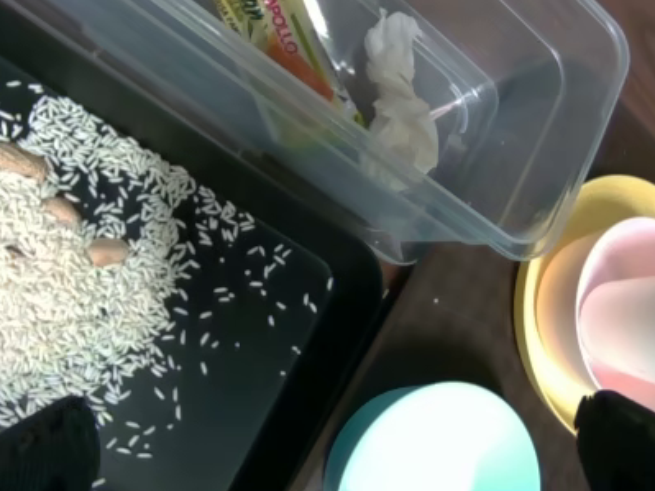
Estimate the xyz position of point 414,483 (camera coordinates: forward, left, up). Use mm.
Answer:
(311, -51, -138)

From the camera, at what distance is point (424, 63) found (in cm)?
32.6

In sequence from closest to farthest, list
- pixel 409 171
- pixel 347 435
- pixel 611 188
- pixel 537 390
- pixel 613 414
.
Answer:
pixel 613 414 → pixel 409 171 → pixel 347 435 → pixel 537 390 → pixel 611 188

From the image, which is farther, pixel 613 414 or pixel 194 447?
pixel 194 447

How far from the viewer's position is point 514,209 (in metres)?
0.253

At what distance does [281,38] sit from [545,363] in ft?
0.821

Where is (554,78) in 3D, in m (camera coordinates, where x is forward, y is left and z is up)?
(0.281, -0.121, 0.089)

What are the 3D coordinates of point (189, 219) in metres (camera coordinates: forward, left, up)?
(0.274, 0.071, 0.013)

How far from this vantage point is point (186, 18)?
0.182m

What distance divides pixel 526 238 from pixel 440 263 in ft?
0.339

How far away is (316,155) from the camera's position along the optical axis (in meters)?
0.247

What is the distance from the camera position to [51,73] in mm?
251

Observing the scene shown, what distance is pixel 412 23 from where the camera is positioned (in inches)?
12.04

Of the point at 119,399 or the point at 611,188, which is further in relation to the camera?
the point at 611,188

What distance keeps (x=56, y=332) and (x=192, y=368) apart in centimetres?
6.6

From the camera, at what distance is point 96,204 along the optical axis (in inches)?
10.16

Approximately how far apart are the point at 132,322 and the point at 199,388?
4.7 cm

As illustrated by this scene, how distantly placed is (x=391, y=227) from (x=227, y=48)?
140 millimetres

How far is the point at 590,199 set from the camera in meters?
0.356

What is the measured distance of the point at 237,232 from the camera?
283 mm

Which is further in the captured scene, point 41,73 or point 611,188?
point 611,188

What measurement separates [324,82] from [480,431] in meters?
0.211

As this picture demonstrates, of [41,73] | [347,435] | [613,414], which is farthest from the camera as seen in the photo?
[347,435]
